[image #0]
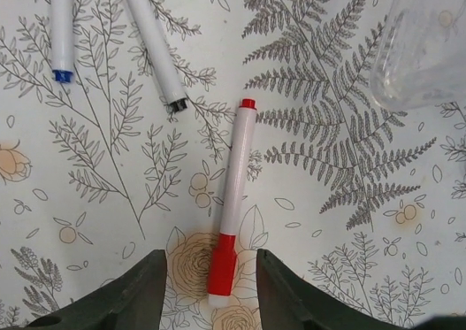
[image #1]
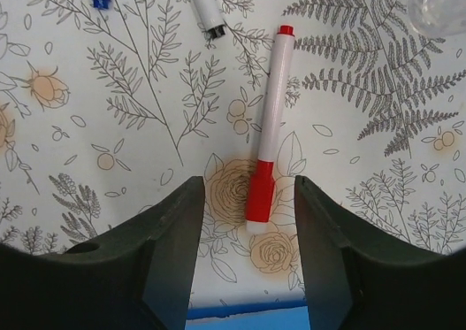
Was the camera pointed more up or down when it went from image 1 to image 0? up
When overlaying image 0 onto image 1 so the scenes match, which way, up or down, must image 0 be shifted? up
